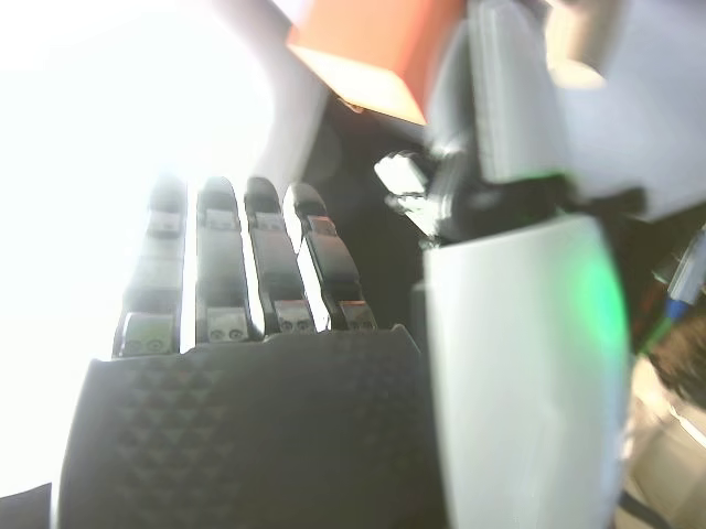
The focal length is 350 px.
farther from camera: the spot at pixel (343,44) or the spot at pixel (588,47)? Answer: the spot at pixel (343,44)
I need the actual distance from the spot at pixel (343,44) to the spot at pixel (619,43), not the on-screen one. Measure in mm. Answer: about 214mm
The spot at pixel (581,63) or the spot at pixel (371,49), farther from camera? Answer: the spot at pixel (371,49)
